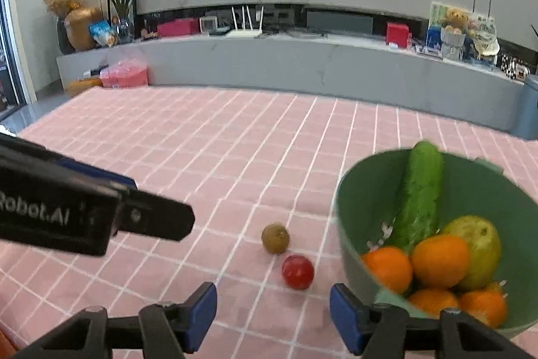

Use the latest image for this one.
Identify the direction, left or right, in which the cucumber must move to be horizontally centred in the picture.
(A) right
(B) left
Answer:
B
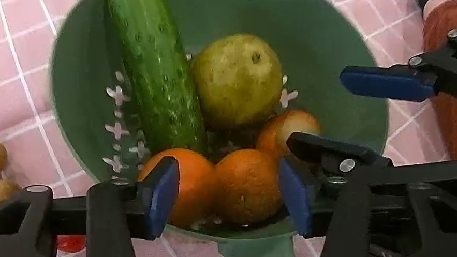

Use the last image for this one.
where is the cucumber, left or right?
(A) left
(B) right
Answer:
A
